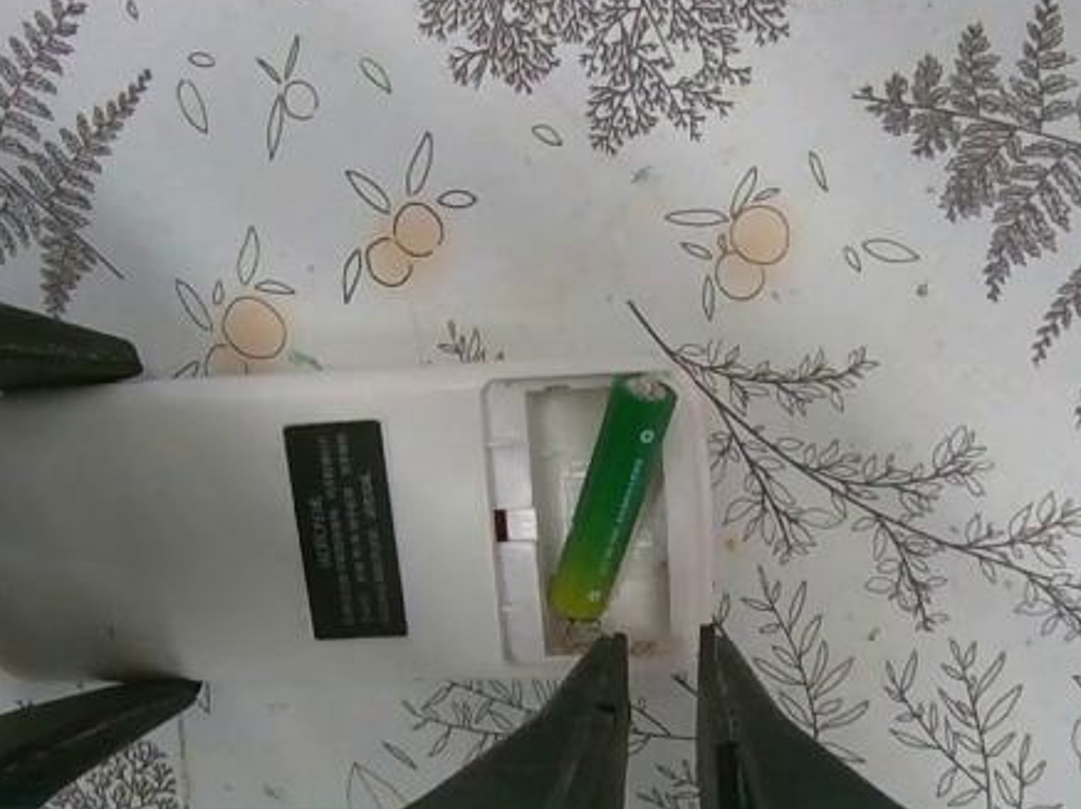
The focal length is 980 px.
will need to grip the black label at (332, 458), how wide is it
Answer in centimeters.
Around 1.6 centimeters across.
Give me the range from the camera to the black label at (332, 458). Answer in centimeters.
16.1 centimeters.
What's the depth of the green battery at (639, 409) in this frame? Answer in centimeters.
The camera is 15.2 centimeters from the green battery at (639, 409).
